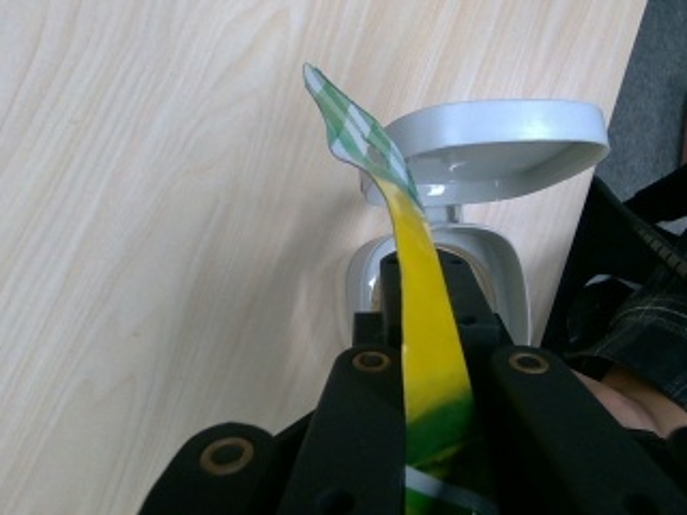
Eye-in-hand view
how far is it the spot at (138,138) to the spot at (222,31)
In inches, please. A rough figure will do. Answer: 3 inches
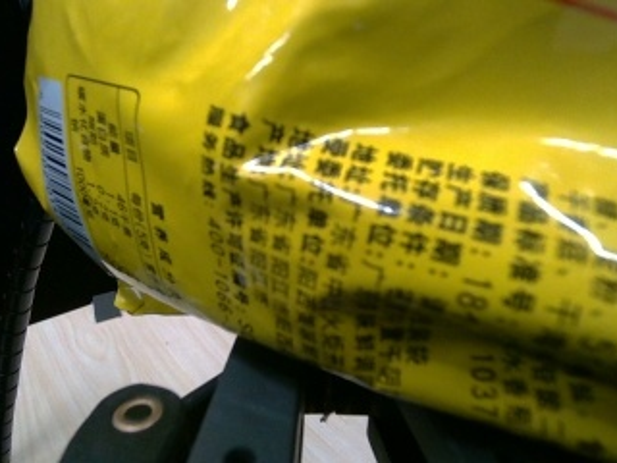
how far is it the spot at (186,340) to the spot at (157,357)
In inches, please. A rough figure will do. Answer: 1 inch
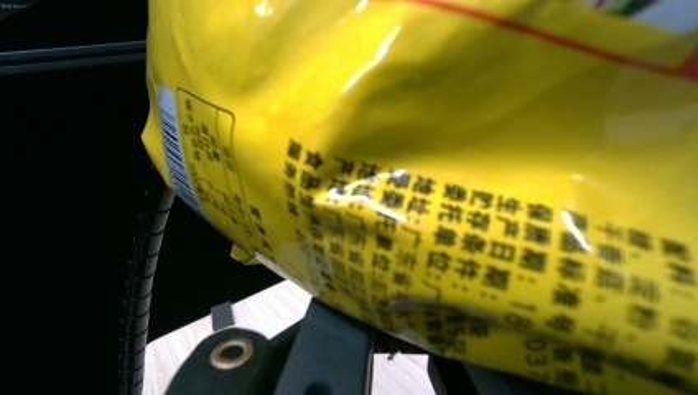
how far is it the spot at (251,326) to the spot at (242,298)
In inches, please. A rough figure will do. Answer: 2 inches
